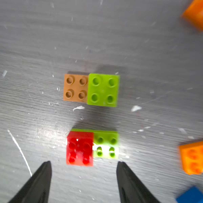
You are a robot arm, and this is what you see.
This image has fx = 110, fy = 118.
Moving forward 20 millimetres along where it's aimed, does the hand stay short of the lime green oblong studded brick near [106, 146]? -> Yes
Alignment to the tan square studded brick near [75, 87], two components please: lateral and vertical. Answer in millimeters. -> 16 millimetres to the left; 40 millimetres up
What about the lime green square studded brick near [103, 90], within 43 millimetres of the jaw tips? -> No
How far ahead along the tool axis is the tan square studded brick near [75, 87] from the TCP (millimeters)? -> Around 70 millimetres
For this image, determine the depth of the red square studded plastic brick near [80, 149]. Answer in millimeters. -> Around 130 millimetres
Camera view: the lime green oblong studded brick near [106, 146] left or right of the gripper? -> Right
